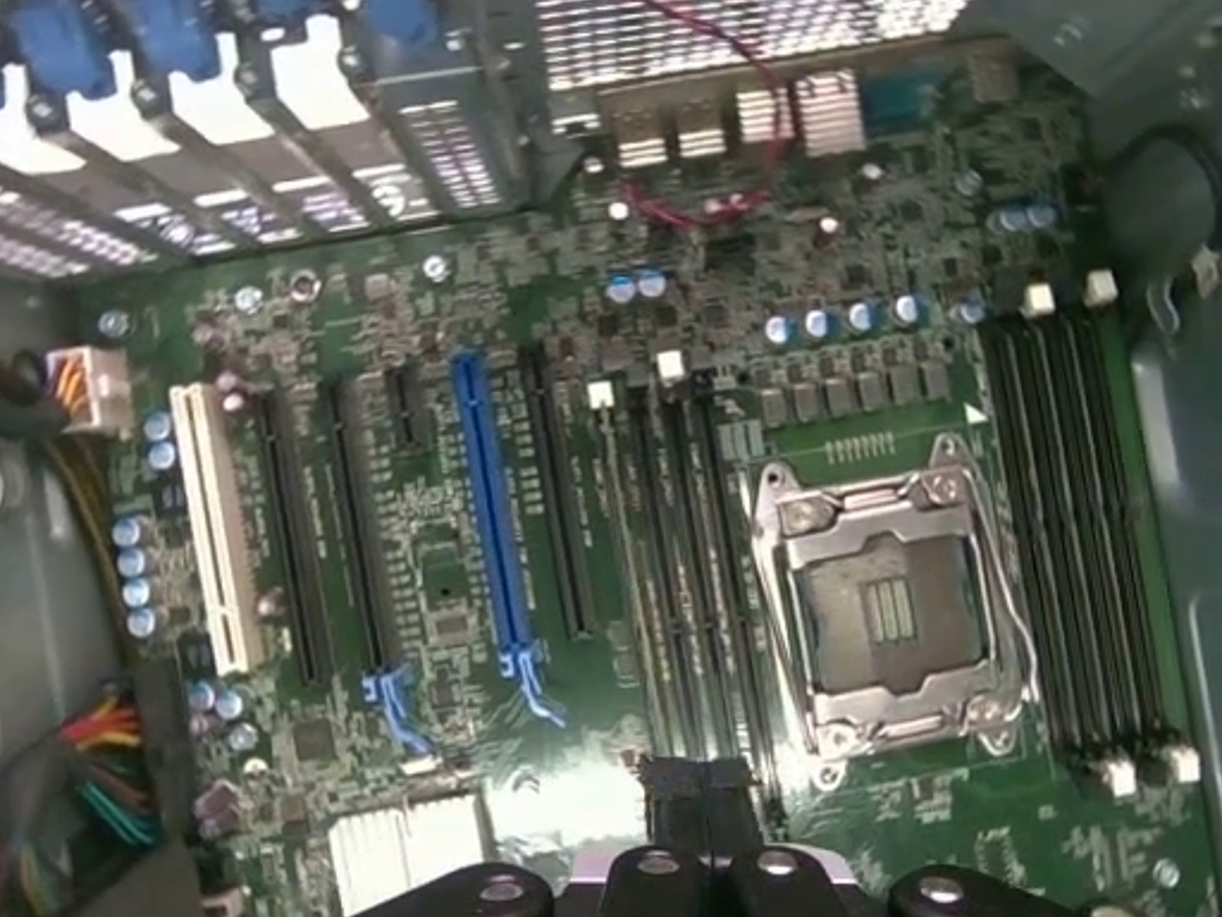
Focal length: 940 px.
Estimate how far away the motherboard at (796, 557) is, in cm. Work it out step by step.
Actual size: about 31.6 cm
Endpoints: (173, 667), (1149, 495)
Size in pixels = sqrt((1149 - 173)^2 + (667 - 495)^2) = 991 px
Depth = focal length * actual size / size in pixels = 940 * 31.6 / 991 = 30.0 cm
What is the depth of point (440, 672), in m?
0.295
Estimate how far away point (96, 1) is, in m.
0.175
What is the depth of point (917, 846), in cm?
30.0
